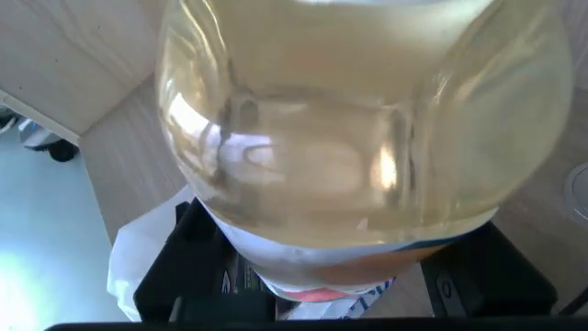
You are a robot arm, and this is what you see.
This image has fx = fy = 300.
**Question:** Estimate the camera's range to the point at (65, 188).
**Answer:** It's about 62.7 inches away.

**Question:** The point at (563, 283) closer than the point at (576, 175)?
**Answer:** Yep

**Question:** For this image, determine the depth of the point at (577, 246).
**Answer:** It's 8.0 inches away.

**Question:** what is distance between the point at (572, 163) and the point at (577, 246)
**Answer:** Roughly 2.6 inches in a straight line.

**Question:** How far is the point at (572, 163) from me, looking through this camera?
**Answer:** Roughly 9.0 inches from the viewpoint.

